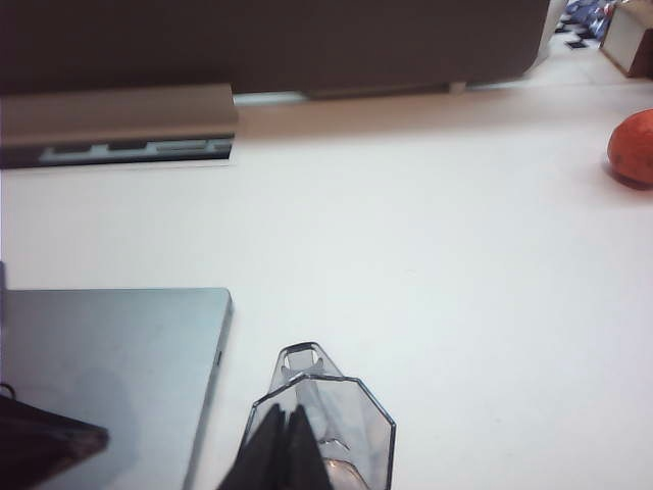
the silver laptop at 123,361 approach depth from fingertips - 19.7 cm
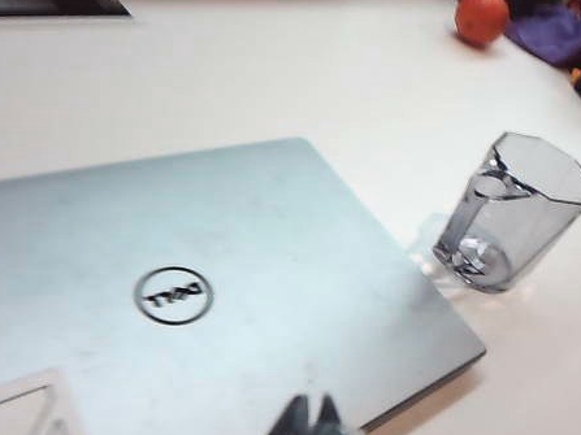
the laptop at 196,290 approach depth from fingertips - 19.7 cm
